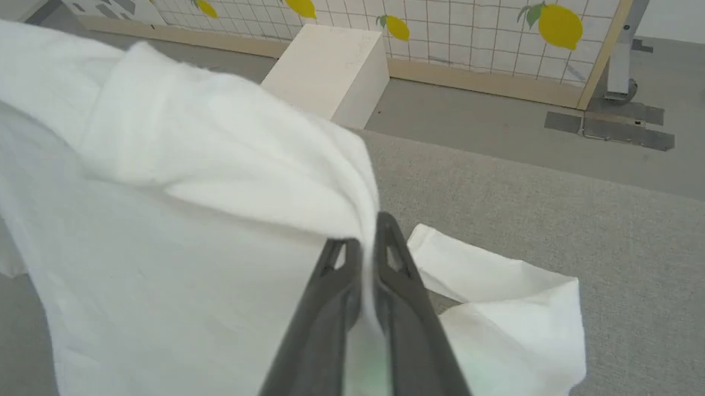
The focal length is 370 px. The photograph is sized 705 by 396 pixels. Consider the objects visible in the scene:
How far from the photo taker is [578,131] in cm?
77.5

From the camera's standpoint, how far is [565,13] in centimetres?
64.4

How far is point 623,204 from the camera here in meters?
0.34

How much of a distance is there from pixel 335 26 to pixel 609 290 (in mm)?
823

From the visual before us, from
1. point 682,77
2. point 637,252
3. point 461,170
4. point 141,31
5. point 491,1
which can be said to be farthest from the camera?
point 141,31

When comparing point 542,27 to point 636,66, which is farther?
point 636,66

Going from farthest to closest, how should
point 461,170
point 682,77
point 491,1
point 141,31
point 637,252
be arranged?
point 141,31 → point 682,77 → point 491,1 → point 461,170 → point 637,252

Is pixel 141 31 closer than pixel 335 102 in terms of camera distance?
No

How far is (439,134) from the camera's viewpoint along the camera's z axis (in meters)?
0.85

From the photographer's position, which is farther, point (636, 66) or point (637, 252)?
point (636, 66)

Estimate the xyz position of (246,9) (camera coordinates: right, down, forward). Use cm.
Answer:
(-28.6, -51.2, 98.2)

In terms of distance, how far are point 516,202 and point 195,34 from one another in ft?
3.88

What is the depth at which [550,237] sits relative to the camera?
1.073 ft

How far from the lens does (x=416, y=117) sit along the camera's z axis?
0.90 meters

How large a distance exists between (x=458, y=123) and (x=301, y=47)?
0.42 metres

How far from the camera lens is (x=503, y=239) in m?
0.33

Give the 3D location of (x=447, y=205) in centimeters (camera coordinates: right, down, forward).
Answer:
(9.3, 0.7, 36.2)

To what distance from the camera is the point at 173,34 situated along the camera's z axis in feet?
4.03

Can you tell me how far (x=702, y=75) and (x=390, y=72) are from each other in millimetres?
693

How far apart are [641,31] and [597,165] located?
0.33 m

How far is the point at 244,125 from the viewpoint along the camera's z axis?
0.12 metres

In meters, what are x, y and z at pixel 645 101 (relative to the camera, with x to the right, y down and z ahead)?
(0.628, -0.208, 0.771)

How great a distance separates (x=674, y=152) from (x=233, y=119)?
2.915 feet
